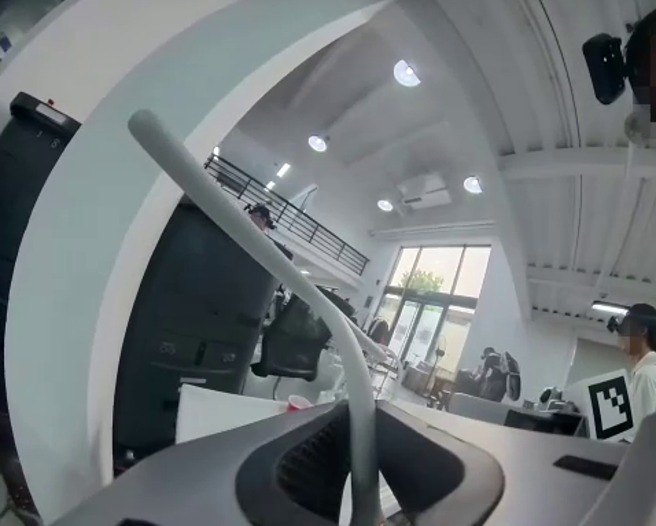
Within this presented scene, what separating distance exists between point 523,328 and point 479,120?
429.6 cm

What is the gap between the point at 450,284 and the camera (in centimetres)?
477.7

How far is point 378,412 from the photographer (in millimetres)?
80

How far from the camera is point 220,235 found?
653mm

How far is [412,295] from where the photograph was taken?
5.491 m

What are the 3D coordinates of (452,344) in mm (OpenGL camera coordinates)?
(2858, -1828, -3993)

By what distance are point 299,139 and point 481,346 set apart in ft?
23.698

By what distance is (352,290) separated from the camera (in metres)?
6.983

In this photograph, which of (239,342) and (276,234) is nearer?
(239,342)

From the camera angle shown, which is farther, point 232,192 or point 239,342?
point 232,192

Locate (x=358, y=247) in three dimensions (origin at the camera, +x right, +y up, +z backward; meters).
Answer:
(1.088, 0.554, -7.374)

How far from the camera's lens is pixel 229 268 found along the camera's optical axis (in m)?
0.694

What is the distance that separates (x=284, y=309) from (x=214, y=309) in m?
0.484

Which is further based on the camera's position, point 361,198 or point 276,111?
point 361,198

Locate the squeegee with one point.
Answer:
(243,225)

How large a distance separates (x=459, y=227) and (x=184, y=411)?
20.389 ft

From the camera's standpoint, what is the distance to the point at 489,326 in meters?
3.579

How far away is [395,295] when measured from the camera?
5.890 m
